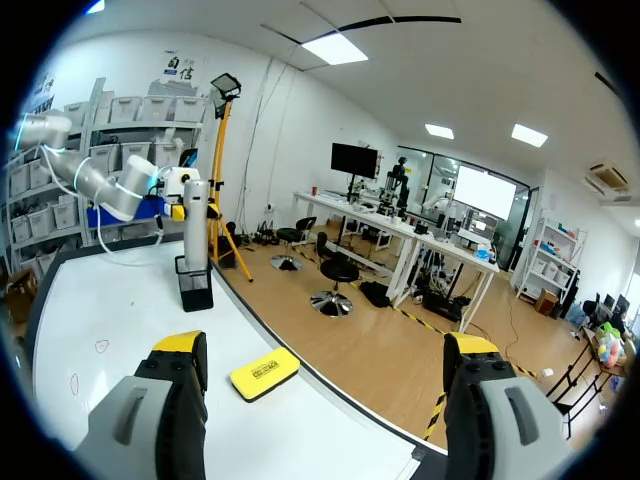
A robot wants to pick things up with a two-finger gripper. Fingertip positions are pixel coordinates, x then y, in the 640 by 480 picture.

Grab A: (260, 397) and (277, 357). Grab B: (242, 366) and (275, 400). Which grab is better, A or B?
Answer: B

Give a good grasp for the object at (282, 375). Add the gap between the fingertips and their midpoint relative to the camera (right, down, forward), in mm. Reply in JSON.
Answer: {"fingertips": [[253, 359], [288, 394]], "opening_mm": 87, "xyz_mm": [-88, 207, 278]}

